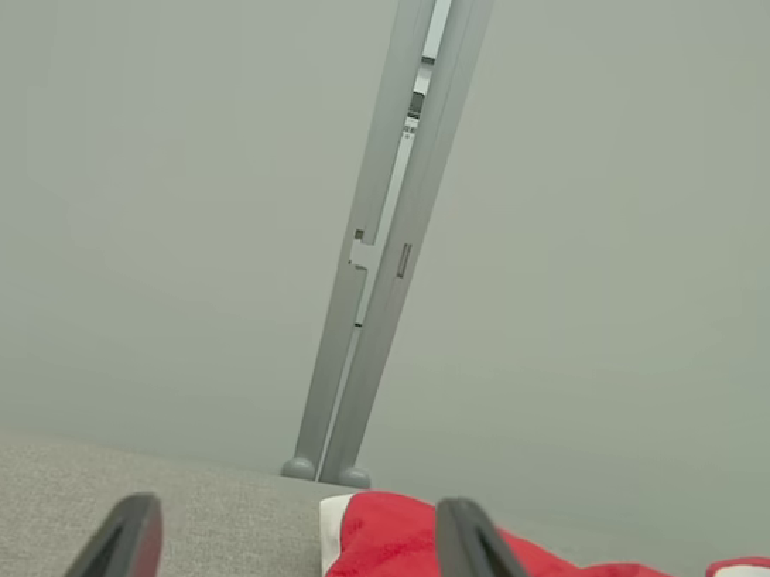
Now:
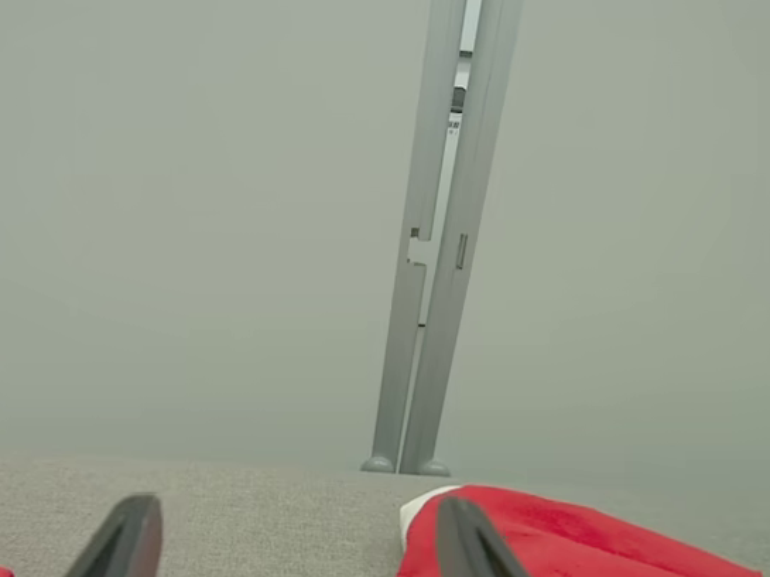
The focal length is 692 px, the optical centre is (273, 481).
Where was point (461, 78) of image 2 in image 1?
[421, 83]
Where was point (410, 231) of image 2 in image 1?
[354, 233]
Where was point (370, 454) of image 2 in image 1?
[293, 455]
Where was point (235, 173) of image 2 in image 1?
[179, 147]
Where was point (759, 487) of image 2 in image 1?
[659, 522]
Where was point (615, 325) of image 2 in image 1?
[542, 352]
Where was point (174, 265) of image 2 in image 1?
[105, 236]
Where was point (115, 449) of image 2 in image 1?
[25, 422]
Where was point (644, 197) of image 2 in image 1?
[584, 229]
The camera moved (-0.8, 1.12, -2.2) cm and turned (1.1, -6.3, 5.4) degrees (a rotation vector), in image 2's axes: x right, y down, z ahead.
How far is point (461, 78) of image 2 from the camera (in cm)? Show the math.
Match in image 1: (421, 83)
Lens distortion: small
Without the rotation = (421, 83) rotated by (-1.1, 6.3, -5.4) degrees = (462, 74)
Shift in y = 74 - 78 = -4 px, too small to triangulate
Depth by eye ≈ 65.7 cm
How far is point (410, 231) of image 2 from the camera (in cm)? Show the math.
Match in image 1: (354, 233)
Lens distortion: small
Without the rotation = (354, 233) rotated by (-1.1, 6.3, -5.4) degrees = (408, 234)
Shift in y = 234 - 231 = 3 px, too small to triangulate
Depth by eye ≈ 72.0 cm
